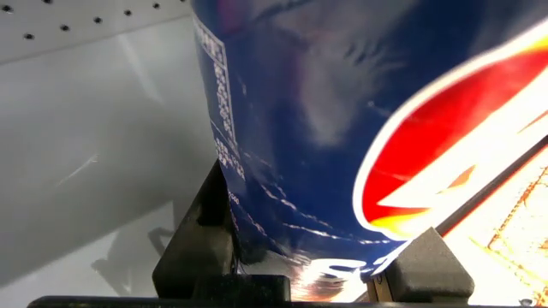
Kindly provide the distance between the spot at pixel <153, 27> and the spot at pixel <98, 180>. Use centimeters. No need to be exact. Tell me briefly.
Approximately 15 centimetres.
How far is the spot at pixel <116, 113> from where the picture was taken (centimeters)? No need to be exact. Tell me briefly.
21 centimetres, roughly.
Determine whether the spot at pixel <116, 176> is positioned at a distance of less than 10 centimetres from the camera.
Nope.
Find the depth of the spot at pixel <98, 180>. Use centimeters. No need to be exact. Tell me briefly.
The spot at pixel <98, 180> sits about 19 centimetres away.
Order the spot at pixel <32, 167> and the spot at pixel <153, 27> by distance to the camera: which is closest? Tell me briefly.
The nearer one is the spot at pixel <32, 167>.
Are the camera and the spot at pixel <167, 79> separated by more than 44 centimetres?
Nope.
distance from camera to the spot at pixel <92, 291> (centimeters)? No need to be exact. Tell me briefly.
16 centimetres.
